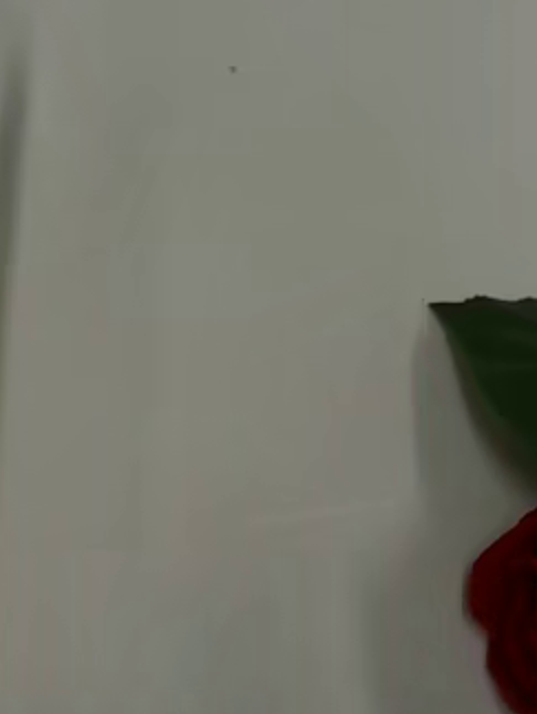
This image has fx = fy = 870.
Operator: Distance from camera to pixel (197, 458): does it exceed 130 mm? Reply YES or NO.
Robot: YES
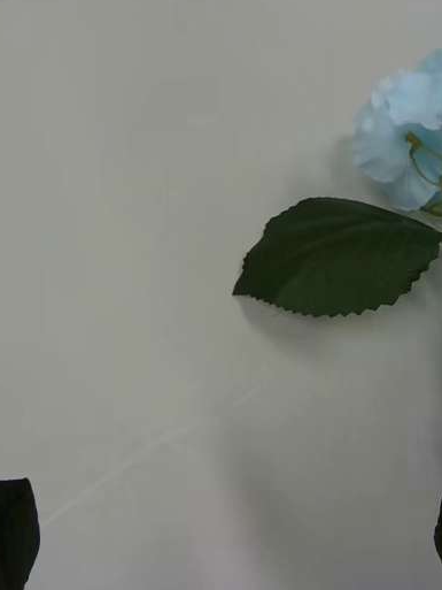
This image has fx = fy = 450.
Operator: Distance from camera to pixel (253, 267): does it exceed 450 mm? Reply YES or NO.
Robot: NO
